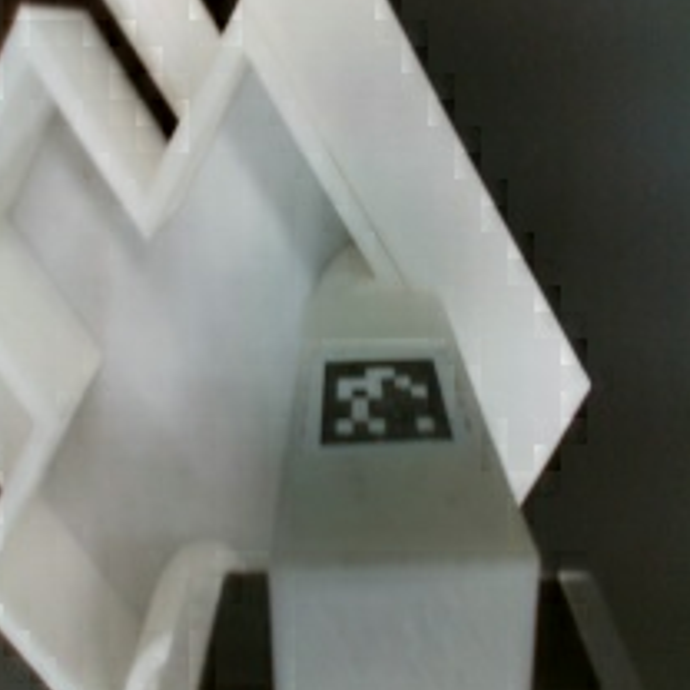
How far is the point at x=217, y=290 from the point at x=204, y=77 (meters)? 0.036
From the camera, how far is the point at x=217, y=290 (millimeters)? 145
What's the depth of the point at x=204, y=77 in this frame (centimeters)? 12.1
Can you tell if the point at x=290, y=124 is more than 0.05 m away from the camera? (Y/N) Y.
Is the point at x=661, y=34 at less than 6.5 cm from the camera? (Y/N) N.
